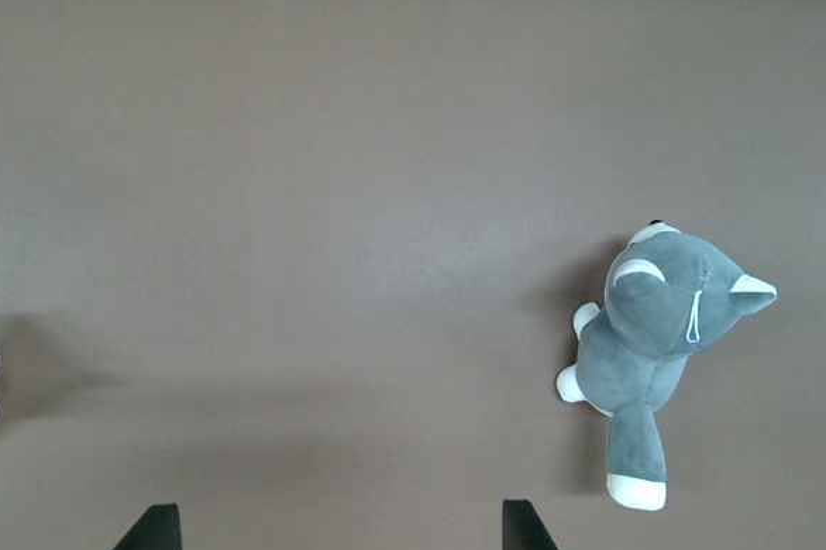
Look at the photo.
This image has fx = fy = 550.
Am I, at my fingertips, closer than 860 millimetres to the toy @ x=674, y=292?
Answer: yes
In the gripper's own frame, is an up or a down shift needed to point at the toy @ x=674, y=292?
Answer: up
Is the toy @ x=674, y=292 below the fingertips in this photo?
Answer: no
